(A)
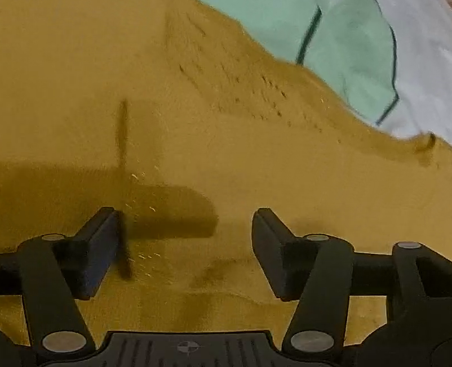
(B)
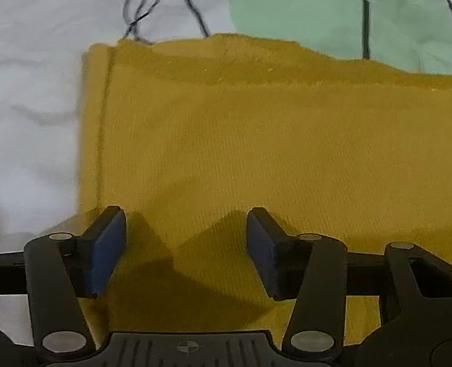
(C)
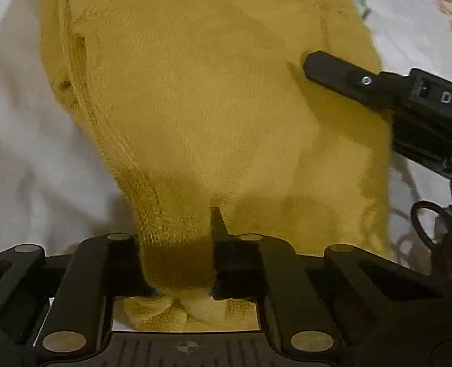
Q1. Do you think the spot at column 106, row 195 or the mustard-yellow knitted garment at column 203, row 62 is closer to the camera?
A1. the spot at column 106, row 195

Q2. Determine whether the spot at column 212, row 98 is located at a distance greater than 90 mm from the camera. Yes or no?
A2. yes

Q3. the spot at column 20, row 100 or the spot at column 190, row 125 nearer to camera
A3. the spot at column 20, row 100

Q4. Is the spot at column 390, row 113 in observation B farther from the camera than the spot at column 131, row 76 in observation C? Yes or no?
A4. yes

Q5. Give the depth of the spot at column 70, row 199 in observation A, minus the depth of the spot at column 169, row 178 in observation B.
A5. -28 mm

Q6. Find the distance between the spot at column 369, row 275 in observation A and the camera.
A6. 99 mm

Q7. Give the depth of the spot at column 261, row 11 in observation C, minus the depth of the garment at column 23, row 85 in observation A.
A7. 66 mm

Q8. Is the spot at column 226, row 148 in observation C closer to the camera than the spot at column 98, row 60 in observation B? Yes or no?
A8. yes

